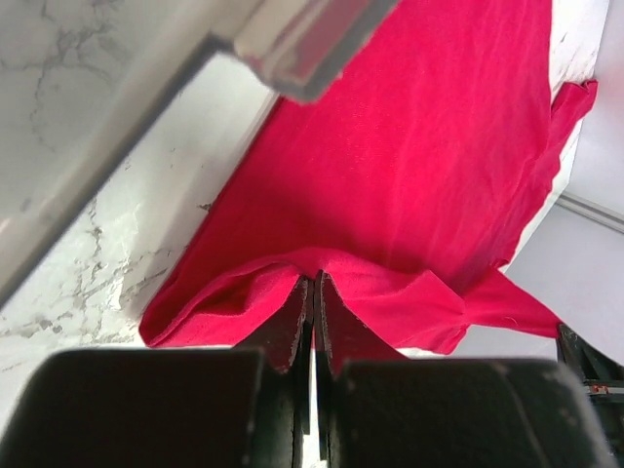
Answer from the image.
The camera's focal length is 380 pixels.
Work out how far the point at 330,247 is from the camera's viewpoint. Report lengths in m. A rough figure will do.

0.25 m

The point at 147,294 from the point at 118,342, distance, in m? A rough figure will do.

0.03 m

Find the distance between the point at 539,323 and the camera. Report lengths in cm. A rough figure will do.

51 cm

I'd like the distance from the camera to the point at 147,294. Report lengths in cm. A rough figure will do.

17 cm

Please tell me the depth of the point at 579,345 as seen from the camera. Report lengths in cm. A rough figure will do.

51 cm

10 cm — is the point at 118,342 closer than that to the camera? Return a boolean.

False

